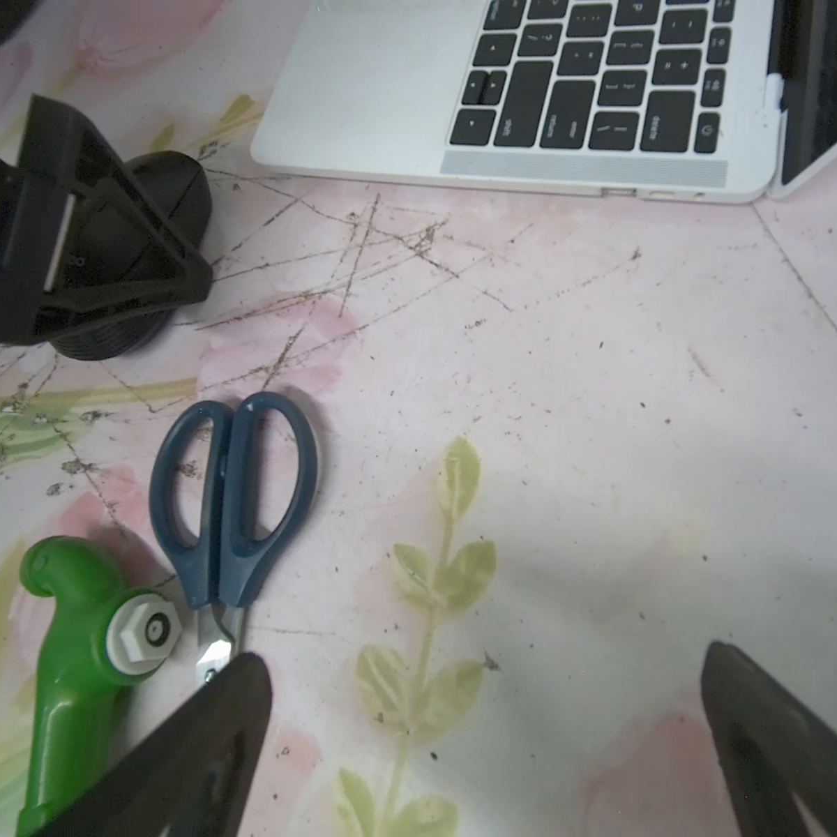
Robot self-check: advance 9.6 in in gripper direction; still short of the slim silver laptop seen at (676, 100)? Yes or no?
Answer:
no
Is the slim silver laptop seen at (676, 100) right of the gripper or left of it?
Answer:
right
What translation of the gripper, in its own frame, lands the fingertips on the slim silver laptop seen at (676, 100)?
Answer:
2.8 in to the right, 4.2 in up and 5.6 in forward
